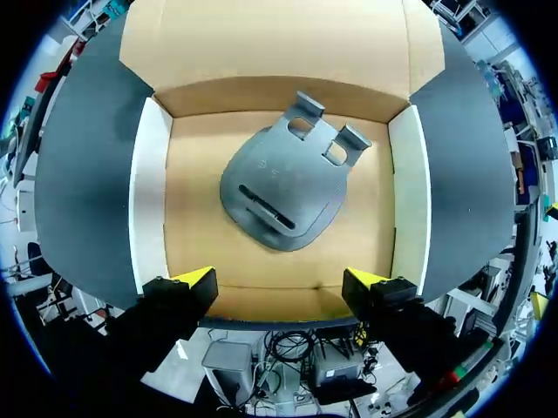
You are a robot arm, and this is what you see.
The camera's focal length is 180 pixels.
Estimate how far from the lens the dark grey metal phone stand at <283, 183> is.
11.0 cm.
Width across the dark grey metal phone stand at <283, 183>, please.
8.1 cm.
